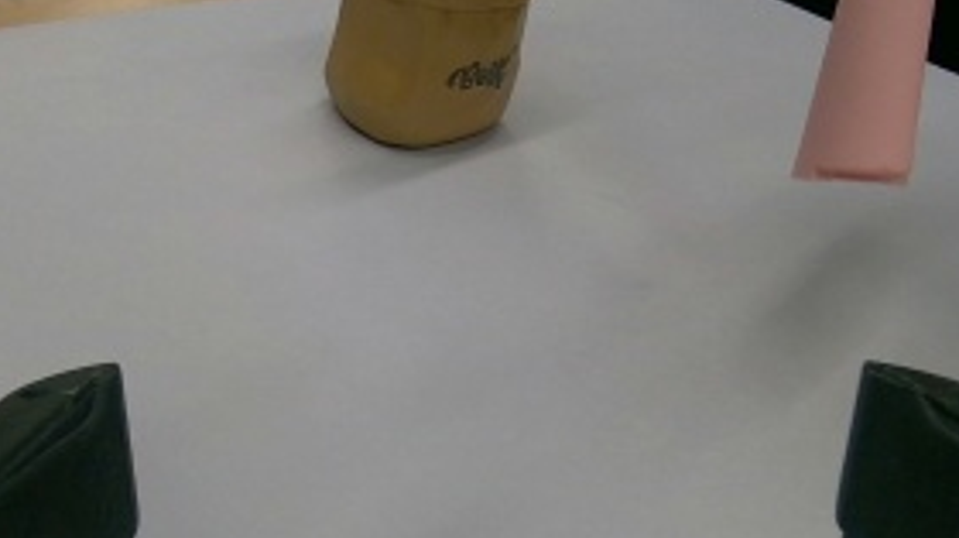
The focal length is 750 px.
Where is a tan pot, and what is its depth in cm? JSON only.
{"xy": [429, 42], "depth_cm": 28.9}
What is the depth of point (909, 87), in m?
0.209
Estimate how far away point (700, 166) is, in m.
0.348
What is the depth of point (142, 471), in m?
0.186
